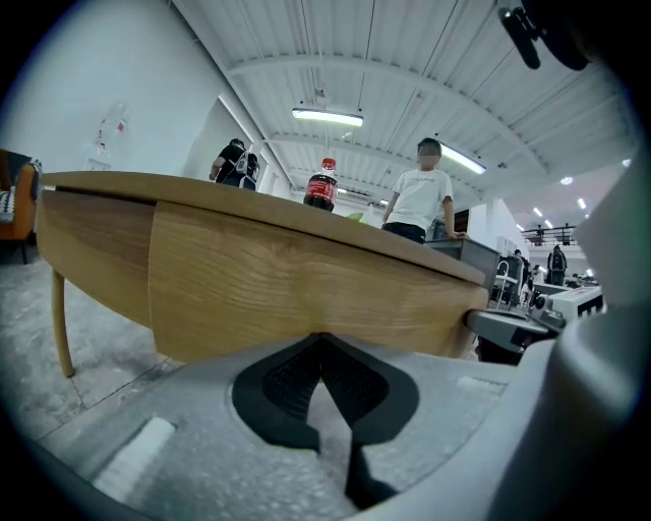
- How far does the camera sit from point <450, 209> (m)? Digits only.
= 0.96
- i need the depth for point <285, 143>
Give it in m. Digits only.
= 3.52
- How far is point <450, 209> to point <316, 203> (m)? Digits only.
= 1.24
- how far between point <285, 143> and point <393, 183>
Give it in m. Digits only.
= 3.40
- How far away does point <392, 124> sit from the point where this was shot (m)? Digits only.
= 2.14
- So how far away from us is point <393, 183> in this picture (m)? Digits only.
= 4.30
